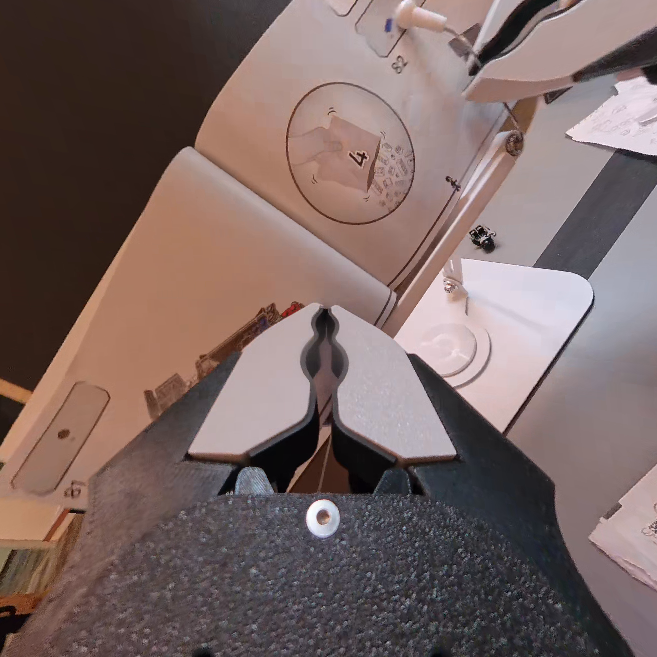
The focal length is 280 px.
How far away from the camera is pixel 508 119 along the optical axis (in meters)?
0.16

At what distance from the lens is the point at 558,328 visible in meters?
0.24

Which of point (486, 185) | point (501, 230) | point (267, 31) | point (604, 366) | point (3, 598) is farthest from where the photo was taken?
point (3, 598)

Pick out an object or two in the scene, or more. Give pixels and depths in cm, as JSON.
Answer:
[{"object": "white book stand", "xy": [515, 320], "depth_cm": 26.4}, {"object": "grey table", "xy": [604, 426], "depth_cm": 19.3}, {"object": "open instruction booklet", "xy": [284, 220], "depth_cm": 13.6}]

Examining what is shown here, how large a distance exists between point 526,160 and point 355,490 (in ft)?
1.47

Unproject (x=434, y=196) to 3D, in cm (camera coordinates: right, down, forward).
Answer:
(6.1, -7.5, 15.8)

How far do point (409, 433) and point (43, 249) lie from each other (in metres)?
0.17

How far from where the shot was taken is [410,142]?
151 mm

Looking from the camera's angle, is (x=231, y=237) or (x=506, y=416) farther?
(x=506, y=416)

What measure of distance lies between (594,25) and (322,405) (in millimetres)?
192

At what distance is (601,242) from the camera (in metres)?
0.25

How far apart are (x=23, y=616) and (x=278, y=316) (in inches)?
143.48

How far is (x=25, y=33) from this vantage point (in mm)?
110

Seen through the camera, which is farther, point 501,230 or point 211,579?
point 501,230

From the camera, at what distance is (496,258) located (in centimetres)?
31.4

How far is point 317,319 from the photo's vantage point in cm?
11.7

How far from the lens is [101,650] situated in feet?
0.12

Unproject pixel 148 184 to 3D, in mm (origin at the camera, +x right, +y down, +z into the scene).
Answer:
(-84, -67, 128)
